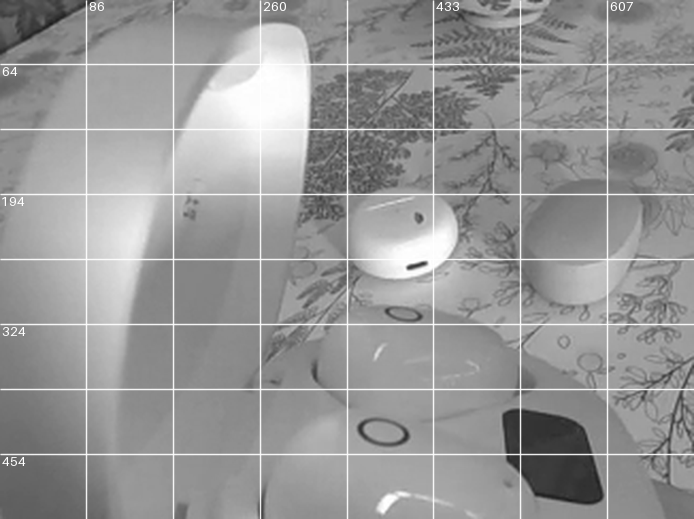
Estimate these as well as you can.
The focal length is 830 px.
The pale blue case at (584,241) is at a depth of 12 inches.
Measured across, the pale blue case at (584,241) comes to 2 inches.
